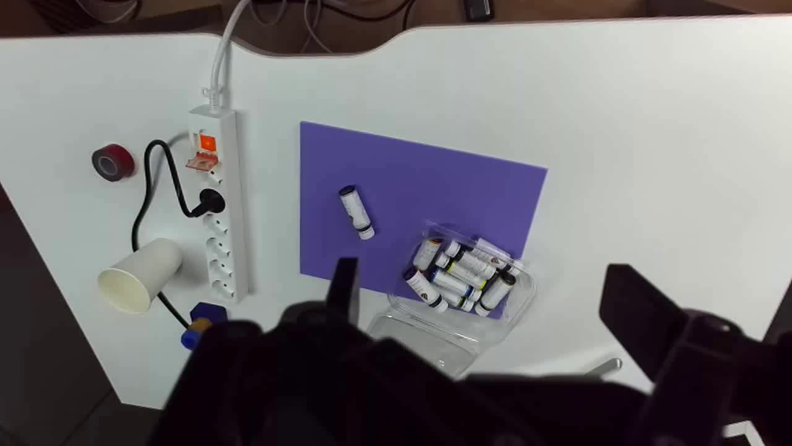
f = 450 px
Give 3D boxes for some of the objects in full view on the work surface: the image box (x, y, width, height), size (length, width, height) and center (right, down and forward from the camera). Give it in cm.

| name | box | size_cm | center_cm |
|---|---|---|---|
| white power strip | [189, 105, 60, 199] | [32.9, 5.9, 3.9] | [-26.2, -1.8, 69.4] |

